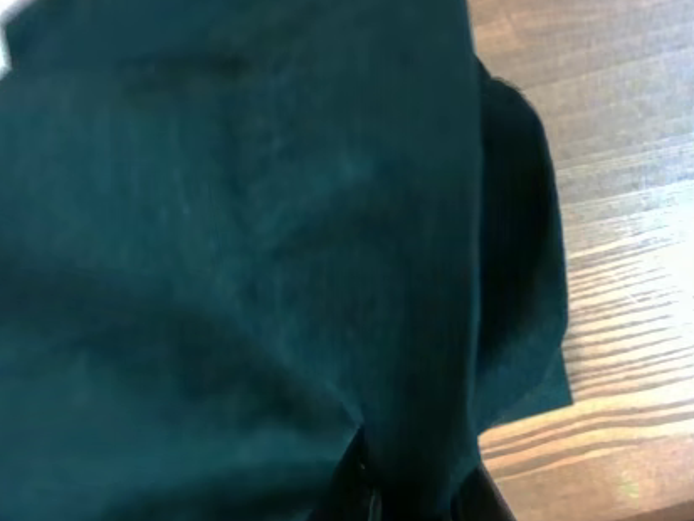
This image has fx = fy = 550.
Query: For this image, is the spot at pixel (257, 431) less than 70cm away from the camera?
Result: yes
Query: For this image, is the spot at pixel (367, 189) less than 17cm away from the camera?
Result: no
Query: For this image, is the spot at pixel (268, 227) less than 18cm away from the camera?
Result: no
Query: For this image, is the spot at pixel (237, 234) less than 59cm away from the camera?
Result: yes
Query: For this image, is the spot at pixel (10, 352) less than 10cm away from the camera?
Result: no
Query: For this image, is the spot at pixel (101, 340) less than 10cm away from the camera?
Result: no
